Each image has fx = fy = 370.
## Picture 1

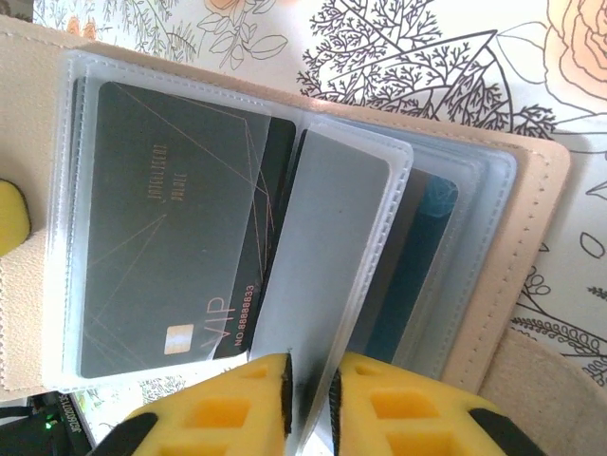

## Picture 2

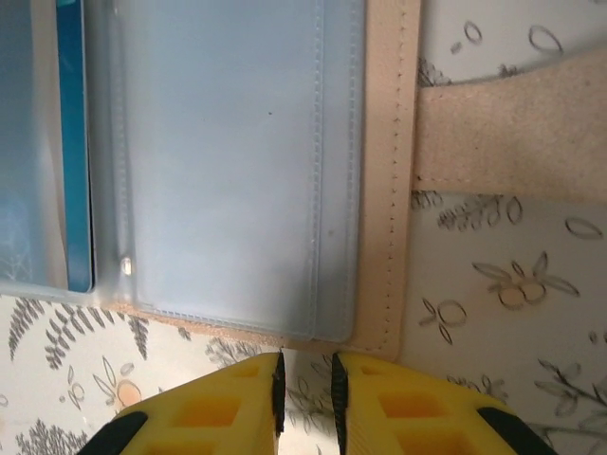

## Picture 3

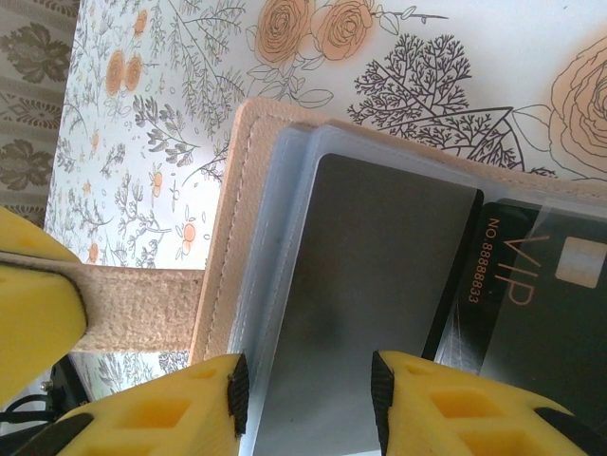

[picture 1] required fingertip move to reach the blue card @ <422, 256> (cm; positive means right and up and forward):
(+2.9, +2.5, +1.3)
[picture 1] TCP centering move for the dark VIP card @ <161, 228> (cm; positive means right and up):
(-4.0, +2.9)
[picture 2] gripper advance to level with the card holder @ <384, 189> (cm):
1.1
